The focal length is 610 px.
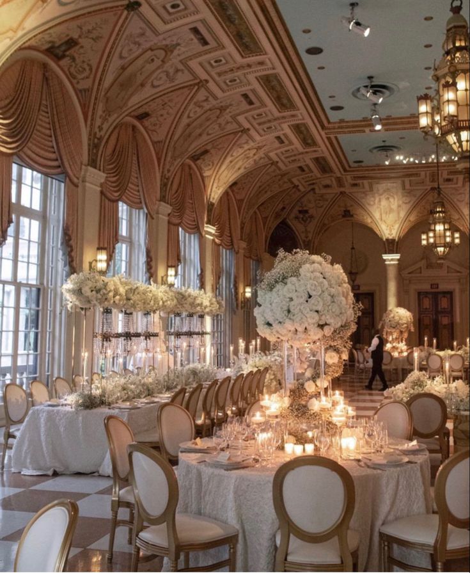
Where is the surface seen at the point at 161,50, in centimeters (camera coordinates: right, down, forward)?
(-115, -370, 952)

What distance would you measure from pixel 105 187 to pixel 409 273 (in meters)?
14.6

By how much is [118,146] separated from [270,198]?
9.44m

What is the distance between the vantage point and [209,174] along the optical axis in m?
15.1

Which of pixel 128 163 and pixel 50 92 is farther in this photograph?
pixel 128 163

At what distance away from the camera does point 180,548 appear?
11.0 ft

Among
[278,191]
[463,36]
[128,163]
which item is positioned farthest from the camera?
[278,191]

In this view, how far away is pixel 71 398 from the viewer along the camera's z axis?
684 centimetres

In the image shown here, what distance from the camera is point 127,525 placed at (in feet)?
14.1

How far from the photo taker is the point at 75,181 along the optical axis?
31.3ft

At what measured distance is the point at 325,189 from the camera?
19.5 metres

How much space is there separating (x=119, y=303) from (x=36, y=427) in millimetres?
1722

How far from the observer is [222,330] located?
57.0ft

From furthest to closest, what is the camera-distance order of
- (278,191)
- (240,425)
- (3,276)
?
(278,191) → (3,276) → (240,425)

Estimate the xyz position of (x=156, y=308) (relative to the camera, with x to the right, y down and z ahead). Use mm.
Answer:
(-1131, 315, 8797)

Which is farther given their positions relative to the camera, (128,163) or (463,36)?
(128,163)

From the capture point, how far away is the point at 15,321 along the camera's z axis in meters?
8.98

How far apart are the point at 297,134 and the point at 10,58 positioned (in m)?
7.78

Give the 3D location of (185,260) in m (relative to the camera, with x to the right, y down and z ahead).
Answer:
(-1.20, -0.64, 14.79)

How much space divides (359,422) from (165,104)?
848 centimetres

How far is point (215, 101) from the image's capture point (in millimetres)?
11914

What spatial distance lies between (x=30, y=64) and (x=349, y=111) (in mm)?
6859

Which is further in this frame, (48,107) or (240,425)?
(48,107)
